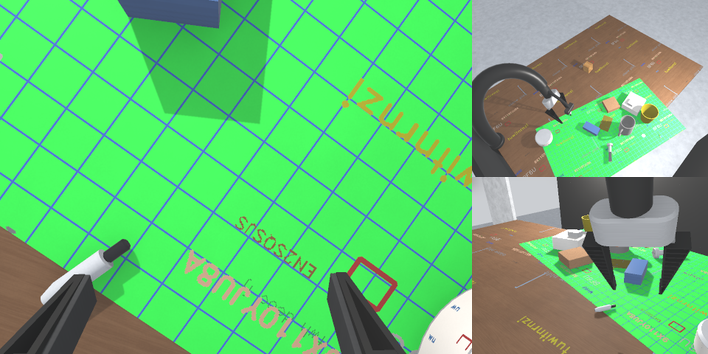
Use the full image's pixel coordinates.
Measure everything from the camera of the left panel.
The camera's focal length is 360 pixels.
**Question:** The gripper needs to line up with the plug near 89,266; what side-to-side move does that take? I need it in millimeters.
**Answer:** It comes to 53 mm to the left.

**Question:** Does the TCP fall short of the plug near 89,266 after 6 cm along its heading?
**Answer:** No.

